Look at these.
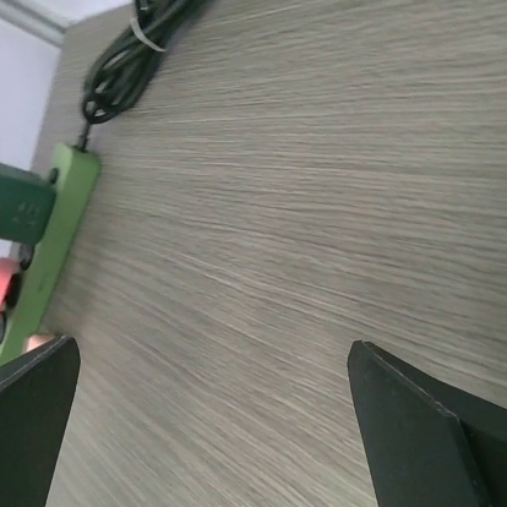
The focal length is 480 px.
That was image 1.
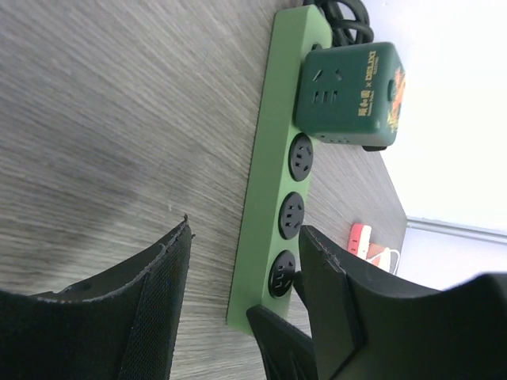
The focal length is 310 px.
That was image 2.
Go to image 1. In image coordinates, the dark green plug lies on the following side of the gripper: left.
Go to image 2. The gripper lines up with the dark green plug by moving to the right.
